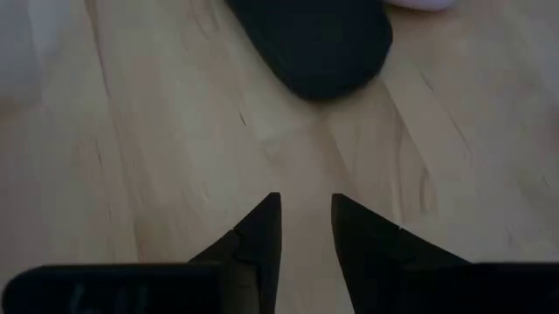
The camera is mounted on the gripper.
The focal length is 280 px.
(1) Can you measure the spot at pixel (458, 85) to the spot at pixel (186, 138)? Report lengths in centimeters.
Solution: 18.9
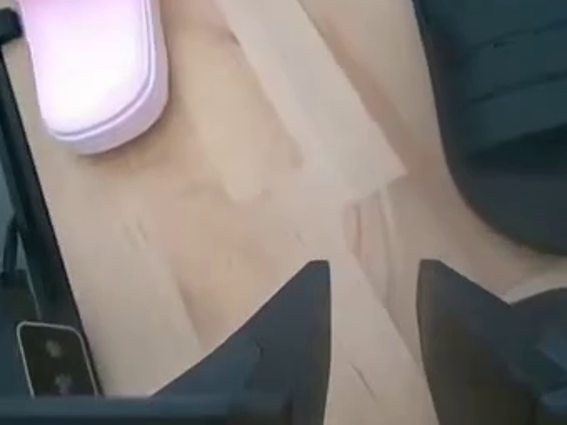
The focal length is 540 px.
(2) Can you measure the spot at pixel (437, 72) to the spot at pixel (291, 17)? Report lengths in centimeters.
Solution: 11.6
